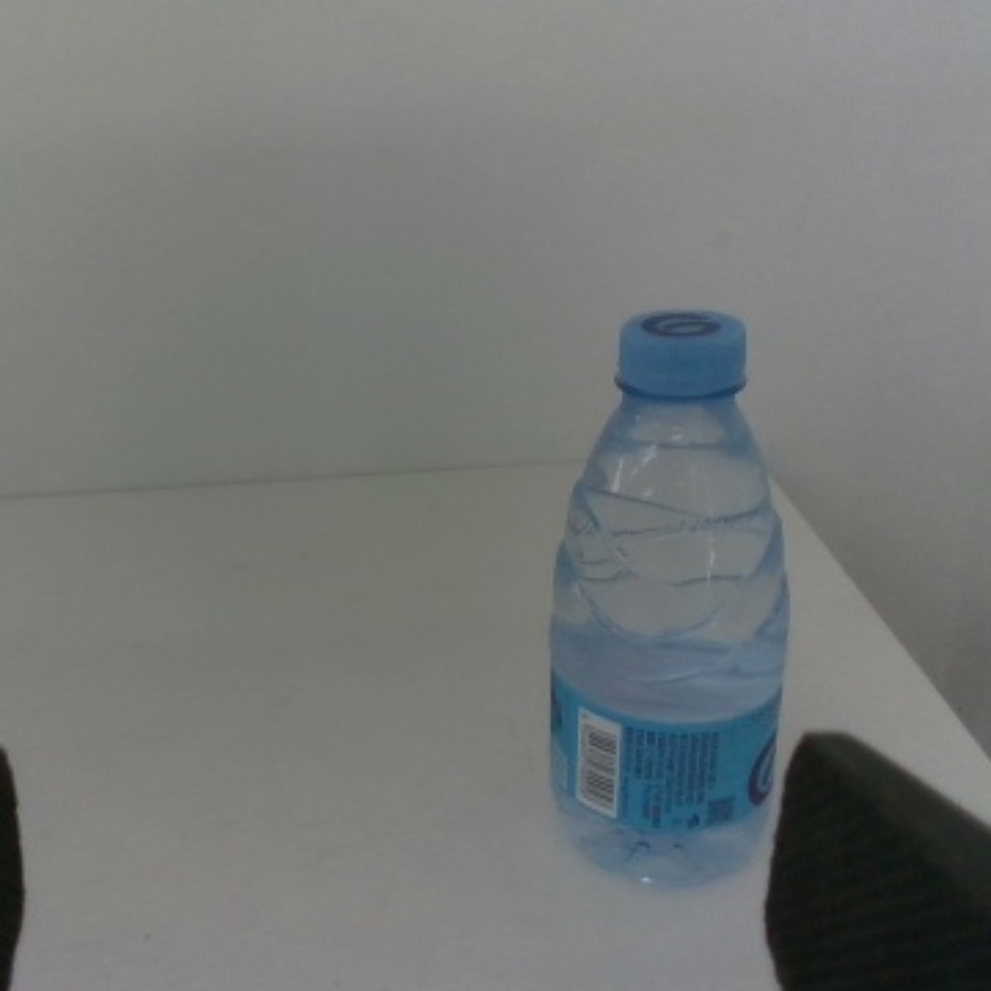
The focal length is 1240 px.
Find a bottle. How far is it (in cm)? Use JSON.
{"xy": [670, 604], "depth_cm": 33.5}
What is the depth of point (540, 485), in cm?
63.0
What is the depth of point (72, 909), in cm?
36.6
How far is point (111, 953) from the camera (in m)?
0.350
